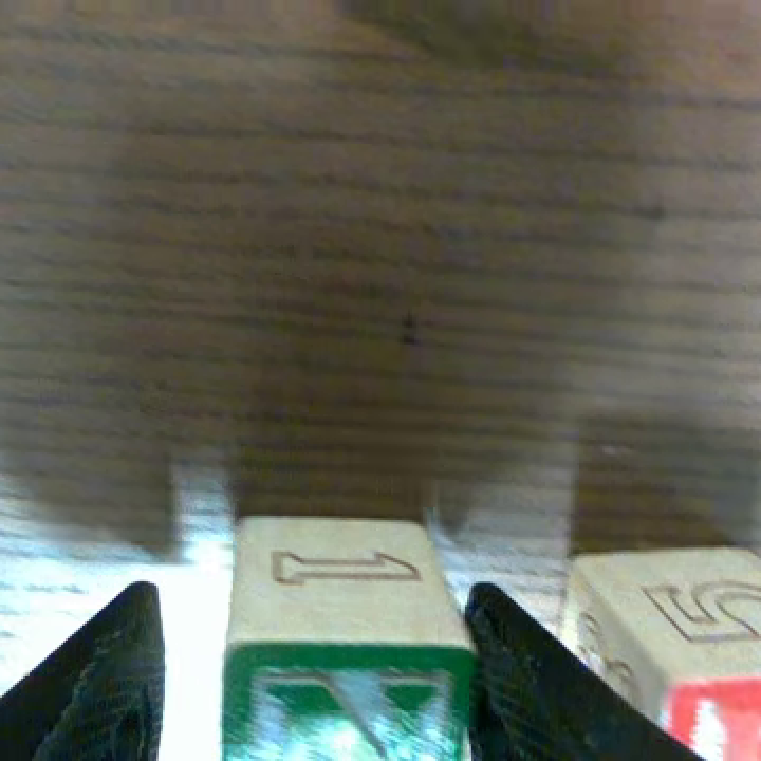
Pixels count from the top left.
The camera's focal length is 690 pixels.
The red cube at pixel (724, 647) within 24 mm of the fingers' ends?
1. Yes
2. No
2.
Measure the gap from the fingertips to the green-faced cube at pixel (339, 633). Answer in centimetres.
2.0 cm
